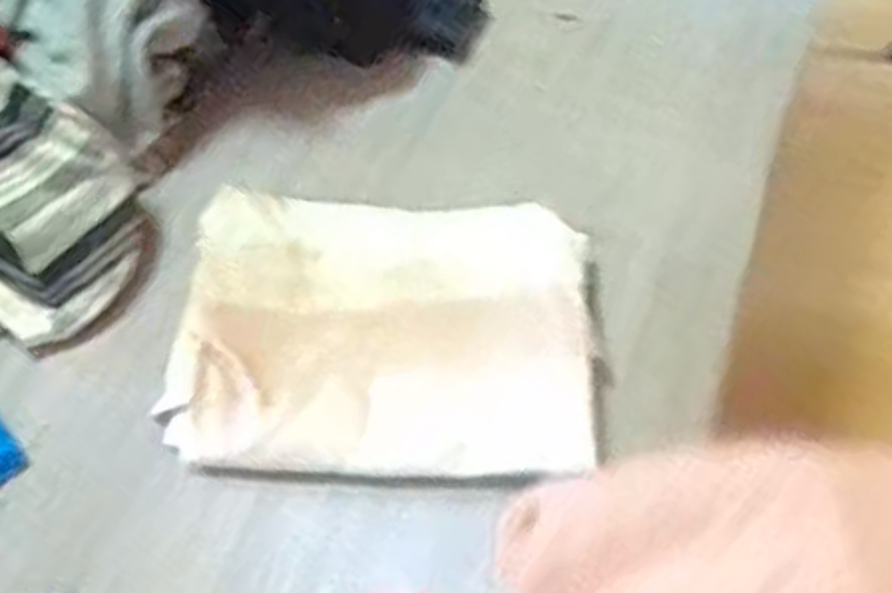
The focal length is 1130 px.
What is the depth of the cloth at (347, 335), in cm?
70.3
